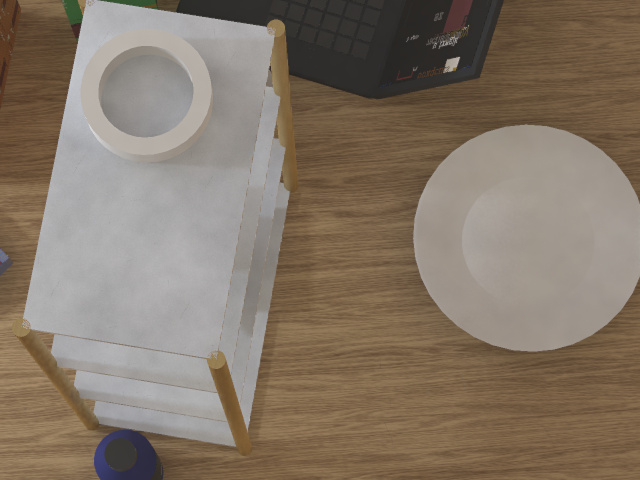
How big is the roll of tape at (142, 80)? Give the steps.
Real size ~ 10.7 cm
Opposite edges: (130, 31), (162, 159)
Size in the image = sqrt((162 - 130)**2 + (159 - 31)**2) = 132 px
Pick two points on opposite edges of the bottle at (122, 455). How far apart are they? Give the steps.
Real size ~ 5.8 cm
Opposite edges: (95, 455), (156, 455)
Size in the image = 156 - 95 = 61 px
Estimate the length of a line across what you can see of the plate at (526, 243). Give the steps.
Real size ~ 23.4 cm
Opposite edges: (526, 125), (526, 350)
Size in the image = 350 - 125 = 225 px
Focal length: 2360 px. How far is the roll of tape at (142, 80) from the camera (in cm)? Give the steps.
Distance from the camera = focal length * real size / size in the image = 2360 * 10.7 / 132 = 191.3 cm
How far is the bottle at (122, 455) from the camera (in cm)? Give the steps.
Distance from the camera = focal length * real size / size in the image = 2360 * 5.8 / 61 = 224.4 cm
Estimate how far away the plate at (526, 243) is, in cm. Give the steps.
Distance from the camera = focal length * real size / size in the image = 2360 * 23.4 / 225 = 245.4 cm
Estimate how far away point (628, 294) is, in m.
2.374
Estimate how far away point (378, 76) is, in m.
2.438
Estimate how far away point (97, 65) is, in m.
1.882
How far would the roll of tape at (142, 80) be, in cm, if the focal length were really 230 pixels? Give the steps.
Distance from the camera = focal length * real size / size in the image = 230 * 10.7 / 132 = 18.6 cm
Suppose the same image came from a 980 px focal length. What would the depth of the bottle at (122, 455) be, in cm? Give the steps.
Distance from the camera = focal length * real size / size in the image = 980 * 5.8 / 61 = 93.2 cm
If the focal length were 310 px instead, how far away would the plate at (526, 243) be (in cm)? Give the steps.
Distance from the camera = focal length * real size / size in the image = 310 * 23.4 / 225 = 32.2 cm
